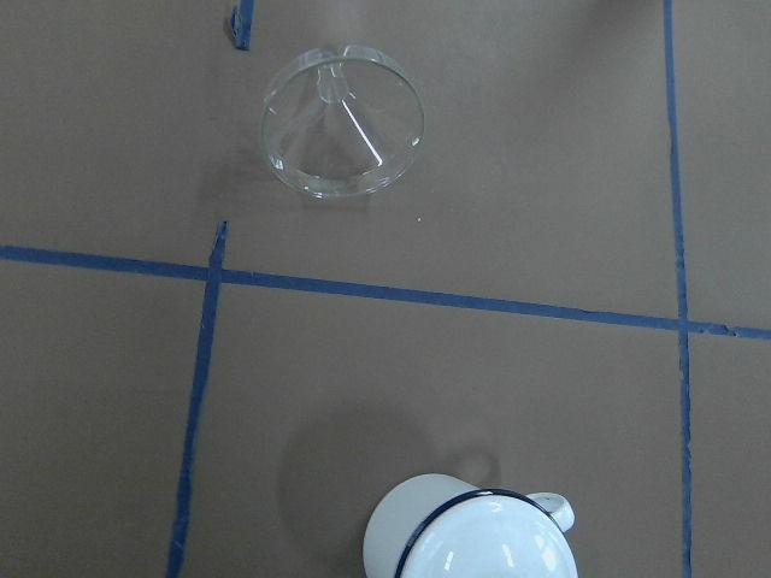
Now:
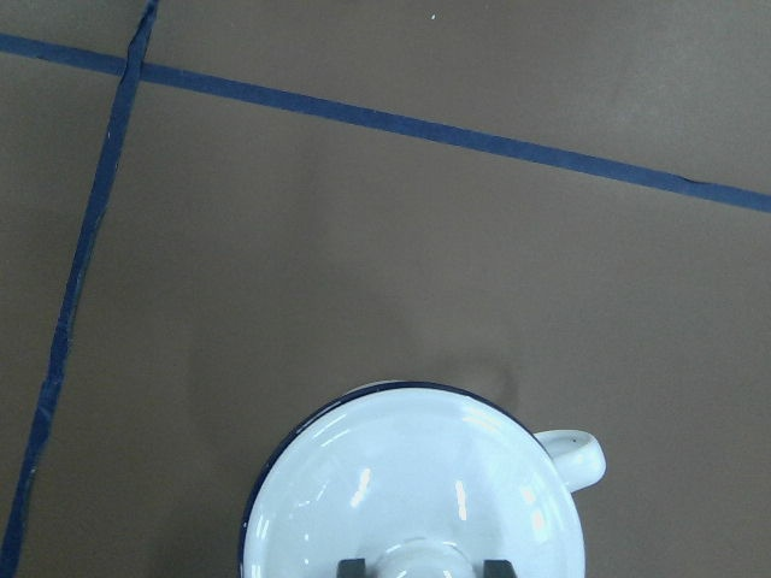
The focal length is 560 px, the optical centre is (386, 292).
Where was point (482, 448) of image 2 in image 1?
[525, 523]
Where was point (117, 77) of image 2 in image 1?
[204, 282]
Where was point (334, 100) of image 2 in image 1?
[361, 283]
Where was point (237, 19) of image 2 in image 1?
[286, 231]
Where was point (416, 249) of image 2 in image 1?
[428, 381]
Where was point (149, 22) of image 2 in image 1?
[223, 239]
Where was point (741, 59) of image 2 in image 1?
[607, 229]
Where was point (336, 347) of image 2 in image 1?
[384, 457]
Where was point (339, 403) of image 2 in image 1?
[442, 512]
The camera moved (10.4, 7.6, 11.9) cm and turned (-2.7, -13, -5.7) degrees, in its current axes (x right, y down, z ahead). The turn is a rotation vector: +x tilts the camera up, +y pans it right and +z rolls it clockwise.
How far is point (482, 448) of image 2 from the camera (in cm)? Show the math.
Match in image 1: (525, 523)
Lens distortion: small
With the camera's turn undone = (525, 523) rotated by (2.7, 13, 5.7) degrees = (641, 530)
Parallax in x = 641 − 482 = 159 px
Pixels from centre = 641 − 386 = 255 px
Depth = (focal length × move right − pixels from centre × move ahead) / parallax = (560 × 10.4 − 255 × 11.9) / 159 = (5824 − 3034.5) / 159 = 2789.5 / 159 = 17.5 cm
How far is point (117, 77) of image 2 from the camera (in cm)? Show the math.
Match in image 1: (204, 282)
Lens distortion: small
With the camera's turn undone = (204, 282) rotated by (2.7, 13, 5.7) degrees = (340, 245)
Parallax in x = 340 − 117 = 223 px
Pixels from centre = 340 − 386 = -46 px
Depth = (focal length × move right − pixels from centre × move ahead) / parallax = (560 × 10.4 − (-46) × 11.9) / 223 = (5824 − (-547.4)) / 223 = 6371.4 / 223 = 28.6 cm
